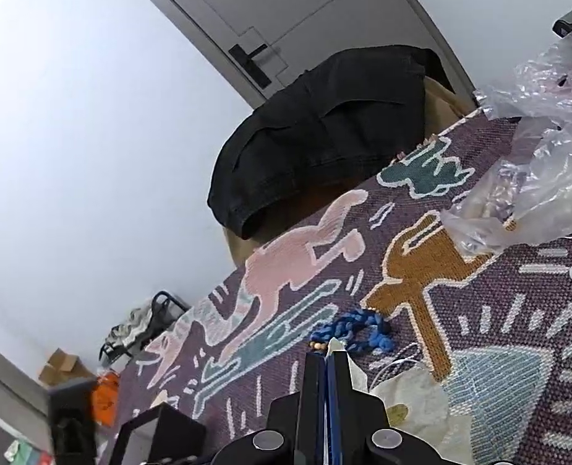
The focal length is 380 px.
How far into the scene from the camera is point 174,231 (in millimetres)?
1911

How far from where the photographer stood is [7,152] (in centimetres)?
166.6

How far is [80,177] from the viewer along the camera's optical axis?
5.774 ft

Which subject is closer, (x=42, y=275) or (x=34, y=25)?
(x=34, y=25)

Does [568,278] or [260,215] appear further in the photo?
[260,215]

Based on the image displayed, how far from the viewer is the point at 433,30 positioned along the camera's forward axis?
4.789 ft

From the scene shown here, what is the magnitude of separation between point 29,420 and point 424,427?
3363mm

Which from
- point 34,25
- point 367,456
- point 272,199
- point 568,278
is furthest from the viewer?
point 34,25

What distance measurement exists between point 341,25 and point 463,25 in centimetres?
52.8

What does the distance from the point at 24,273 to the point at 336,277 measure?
7.690ft

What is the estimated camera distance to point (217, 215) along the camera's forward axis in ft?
2.435

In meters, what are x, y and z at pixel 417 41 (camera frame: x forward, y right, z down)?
(1.505, 0.572, -0.880)

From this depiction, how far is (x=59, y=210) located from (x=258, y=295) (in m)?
1.806

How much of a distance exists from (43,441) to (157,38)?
321.4 cm

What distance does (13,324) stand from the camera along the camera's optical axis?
2.183 metres

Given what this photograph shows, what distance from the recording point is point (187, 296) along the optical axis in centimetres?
208.9

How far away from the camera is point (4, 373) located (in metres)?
2.141

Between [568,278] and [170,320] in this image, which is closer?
[568,278]

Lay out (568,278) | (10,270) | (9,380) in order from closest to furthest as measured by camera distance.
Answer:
(568,278) < (10,270) < (9,380)

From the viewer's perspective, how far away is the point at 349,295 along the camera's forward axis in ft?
1.229

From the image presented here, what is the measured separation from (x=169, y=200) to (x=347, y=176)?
1.376 metres

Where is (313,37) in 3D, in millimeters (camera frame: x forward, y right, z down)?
(1506, 104, -852)

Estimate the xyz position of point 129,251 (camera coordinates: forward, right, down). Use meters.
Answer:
(1.954, -0.853, 0.090)
